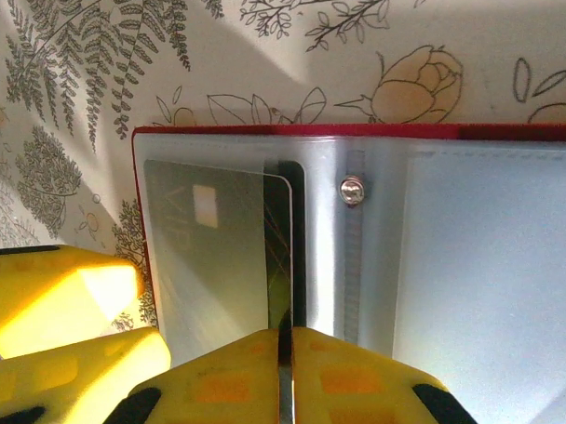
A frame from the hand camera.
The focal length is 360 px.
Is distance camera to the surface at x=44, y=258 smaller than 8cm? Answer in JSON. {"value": false}
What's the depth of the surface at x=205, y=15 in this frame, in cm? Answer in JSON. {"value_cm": 10.3}
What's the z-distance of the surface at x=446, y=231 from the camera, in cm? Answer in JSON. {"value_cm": 6.9}
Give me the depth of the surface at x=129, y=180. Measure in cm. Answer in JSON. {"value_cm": 14.2}
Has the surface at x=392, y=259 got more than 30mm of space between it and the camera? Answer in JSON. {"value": true}
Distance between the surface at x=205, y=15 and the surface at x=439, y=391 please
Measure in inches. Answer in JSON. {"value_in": 4.3}
